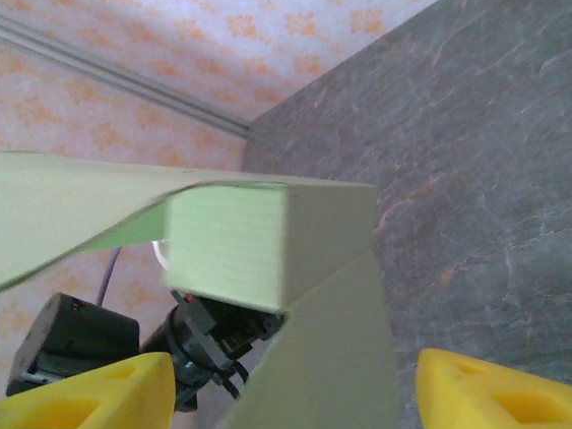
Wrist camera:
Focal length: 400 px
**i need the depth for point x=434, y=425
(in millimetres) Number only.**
83

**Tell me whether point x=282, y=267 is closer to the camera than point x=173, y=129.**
Yes

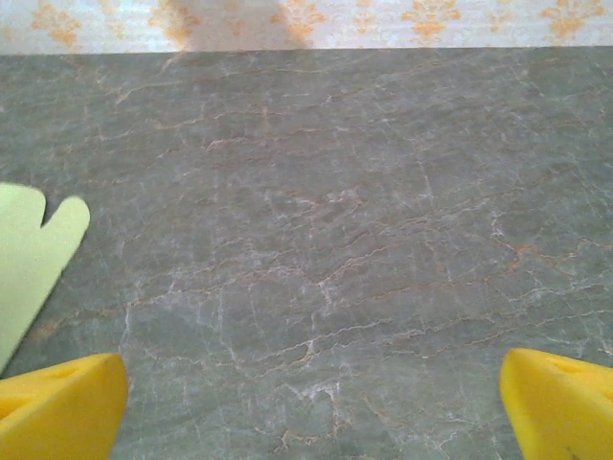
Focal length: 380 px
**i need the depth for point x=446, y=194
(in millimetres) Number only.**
315

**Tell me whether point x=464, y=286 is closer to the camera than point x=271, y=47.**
Yes

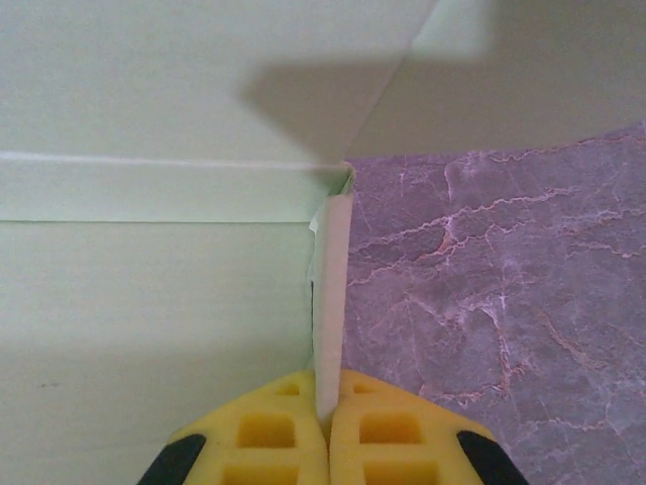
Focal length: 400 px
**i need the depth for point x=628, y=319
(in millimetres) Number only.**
145

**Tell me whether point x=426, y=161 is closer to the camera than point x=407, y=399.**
No

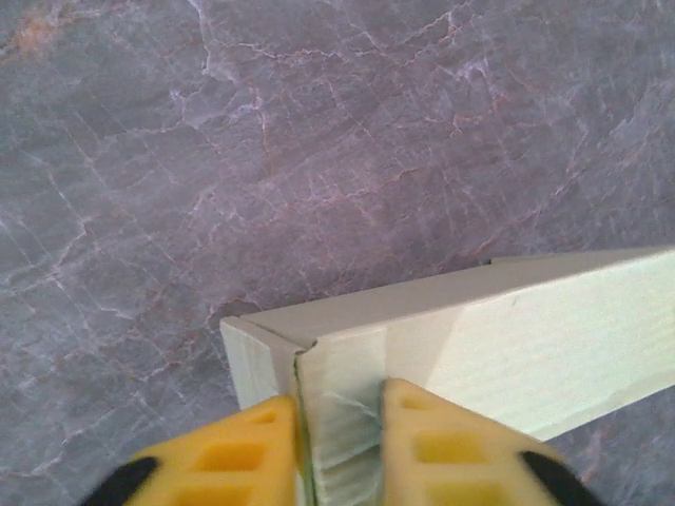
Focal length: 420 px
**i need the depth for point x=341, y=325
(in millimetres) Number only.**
98

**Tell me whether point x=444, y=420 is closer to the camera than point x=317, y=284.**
Yes

